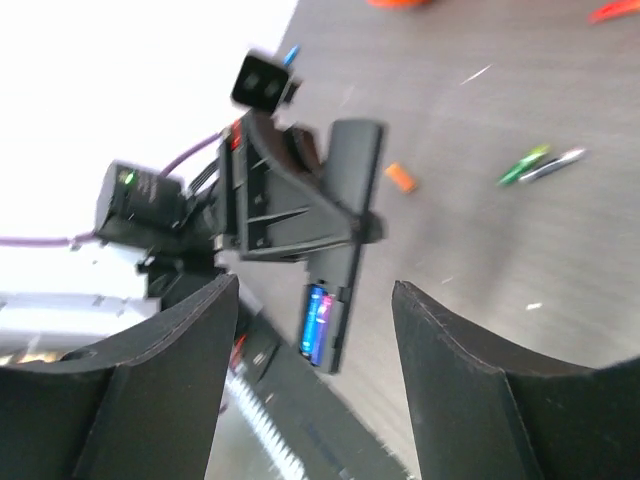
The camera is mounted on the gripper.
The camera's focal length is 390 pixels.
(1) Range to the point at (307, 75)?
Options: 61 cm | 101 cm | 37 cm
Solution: 61 cm
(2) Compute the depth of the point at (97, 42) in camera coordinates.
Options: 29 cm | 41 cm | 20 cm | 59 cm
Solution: 59 cm
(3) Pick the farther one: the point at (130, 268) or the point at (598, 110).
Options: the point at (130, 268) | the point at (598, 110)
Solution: the point at (130, 268)
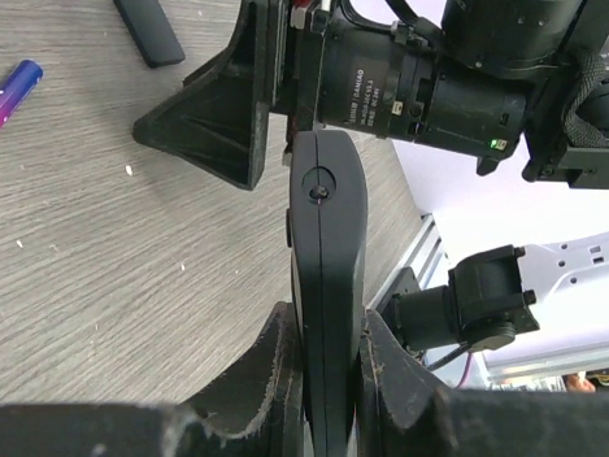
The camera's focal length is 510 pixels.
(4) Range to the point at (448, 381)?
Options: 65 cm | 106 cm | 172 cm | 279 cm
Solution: 65 cm
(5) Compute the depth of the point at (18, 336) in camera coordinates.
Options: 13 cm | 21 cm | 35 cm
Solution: 21 cm
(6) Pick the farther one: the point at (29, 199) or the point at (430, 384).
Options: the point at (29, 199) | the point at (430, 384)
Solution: the point at (29, 199)
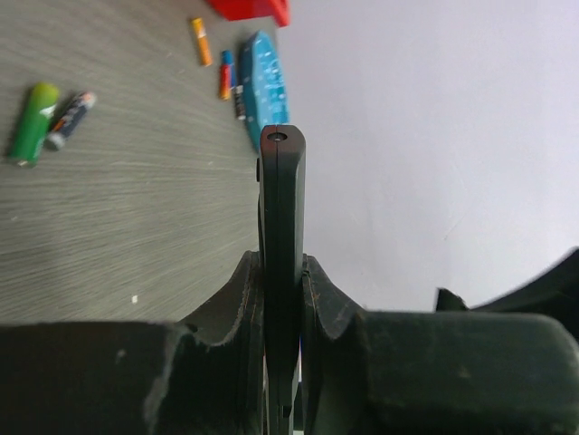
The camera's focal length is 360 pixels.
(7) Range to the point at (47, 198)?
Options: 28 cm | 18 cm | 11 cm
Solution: 18 cm
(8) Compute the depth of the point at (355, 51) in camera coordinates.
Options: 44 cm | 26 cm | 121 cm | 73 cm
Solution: 73 cm
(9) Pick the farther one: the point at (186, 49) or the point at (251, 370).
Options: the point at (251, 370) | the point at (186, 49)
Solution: the point at (186, 49)
